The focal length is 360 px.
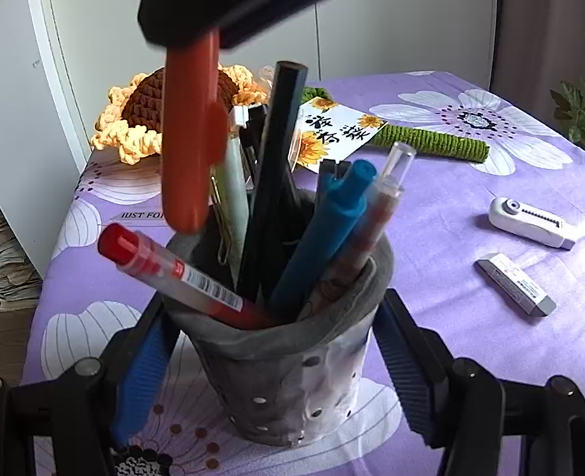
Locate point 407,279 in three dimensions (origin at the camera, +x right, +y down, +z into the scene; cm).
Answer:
(7.3, 2.7, 22.2)

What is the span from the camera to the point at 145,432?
0.152 meters

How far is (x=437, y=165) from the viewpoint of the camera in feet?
1.054

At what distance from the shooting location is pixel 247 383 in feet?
0.324

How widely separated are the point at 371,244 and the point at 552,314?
182 millimetres

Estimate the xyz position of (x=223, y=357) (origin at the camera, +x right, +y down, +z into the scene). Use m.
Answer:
(-0.018, 0.031, 0.089)

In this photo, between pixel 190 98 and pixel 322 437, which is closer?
pixel 190 98

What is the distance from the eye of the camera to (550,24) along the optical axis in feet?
2.000

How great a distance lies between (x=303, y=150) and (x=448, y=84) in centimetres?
35.5

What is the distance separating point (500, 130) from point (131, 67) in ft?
2.105

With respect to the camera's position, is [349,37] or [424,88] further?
[349,37]

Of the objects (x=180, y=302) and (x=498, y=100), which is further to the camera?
(x=498, y=100)

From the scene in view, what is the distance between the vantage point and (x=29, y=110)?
0.510 metres

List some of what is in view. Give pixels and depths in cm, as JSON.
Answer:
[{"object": "purple flowered tablecloth", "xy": [571, 348], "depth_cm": 16.3}, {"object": "orange pen", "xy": [191, 137], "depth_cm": 8.0}, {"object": "white correction tape", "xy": [533, 223], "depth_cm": 22.8}, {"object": "eraser", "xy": [516, 283], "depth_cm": 19.6}, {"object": "grey perforated pen holder", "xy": [278, 372], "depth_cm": 9.2}]

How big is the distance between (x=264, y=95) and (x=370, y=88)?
22.5 cm

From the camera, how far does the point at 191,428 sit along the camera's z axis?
6.14 inches

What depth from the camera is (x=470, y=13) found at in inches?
27.79

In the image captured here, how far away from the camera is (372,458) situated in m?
0.141
